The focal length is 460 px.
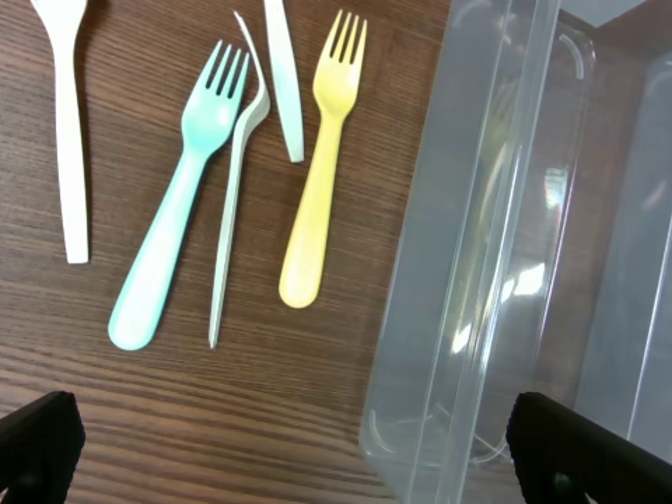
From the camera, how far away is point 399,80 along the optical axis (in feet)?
0.88

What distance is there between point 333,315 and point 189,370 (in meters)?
0.08

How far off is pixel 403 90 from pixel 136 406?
22.8 cm

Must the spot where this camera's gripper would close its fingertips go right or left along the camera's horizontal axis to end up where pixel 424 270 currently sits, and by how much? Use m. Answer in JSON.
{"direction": "right", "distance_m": 0.061}

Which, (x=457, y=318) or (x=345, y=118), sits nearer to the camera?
(x=345, y=118)

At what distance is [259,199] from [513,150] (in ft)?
0.41

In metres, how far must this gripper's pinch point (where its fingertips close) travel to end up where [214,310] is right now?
0.14

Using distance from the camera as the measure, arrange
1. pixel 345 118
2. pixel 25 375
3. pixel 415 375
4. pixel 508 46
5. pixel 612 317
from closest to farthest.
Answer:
pixel 25 375, pixel 345 118, pixel 415 375, pixel 508 46, pixel 612 317

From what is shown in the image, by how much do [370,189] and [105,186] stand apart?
14.1 centimetres

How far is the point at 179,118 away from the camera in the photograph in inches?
8.91

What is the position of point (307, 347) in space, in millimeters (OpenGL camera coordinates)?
(-16, -53, -251)

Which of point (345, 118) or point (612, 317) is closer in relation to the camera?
point (345, 118)

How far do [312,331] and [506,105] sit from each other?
18.6 cm

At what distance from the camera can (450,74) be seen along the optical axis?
0.920 feet

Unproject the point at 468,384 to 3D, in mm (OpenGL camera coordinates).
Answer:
(50, -51, -178)

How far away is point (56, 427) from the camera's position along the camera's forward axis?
82 mm

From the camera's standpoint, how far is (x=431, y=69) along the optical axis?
0.907ft

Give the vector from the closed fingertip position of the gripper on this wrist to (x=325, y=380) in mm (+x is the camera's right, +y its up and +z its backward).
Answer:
(3, -38, -160)

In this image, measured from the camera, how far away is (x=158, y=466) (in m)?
0.22

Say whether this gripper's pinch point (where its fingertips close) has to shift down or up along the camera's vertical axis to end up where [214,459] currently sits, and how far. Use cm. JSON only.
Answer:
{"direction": "down", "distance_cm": 7.6}

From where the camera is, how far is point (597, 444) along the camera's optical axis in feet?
0.24

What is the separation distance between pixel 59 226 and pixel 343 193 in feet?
0.48

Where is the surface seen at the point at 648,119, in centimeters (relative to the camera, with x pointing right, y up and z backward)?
(21.9, 9.3, -33.5)

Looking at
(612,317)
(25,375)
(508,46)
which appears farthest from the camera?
(612,317)

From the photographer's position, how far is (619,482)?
0.07 metres

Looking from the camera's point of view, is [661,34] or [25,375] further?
[661,34]

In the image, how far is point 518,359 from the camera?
30.0 cm
